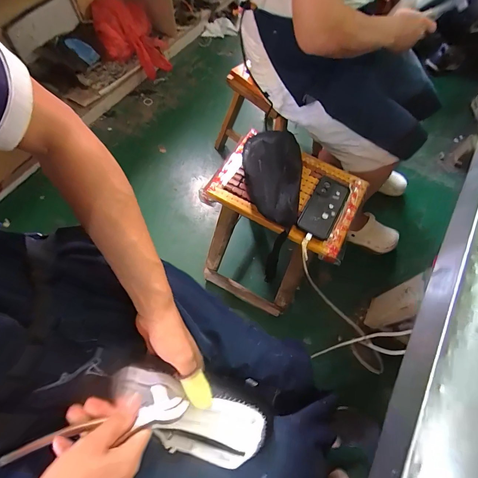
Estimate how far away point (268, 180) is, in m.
0.65
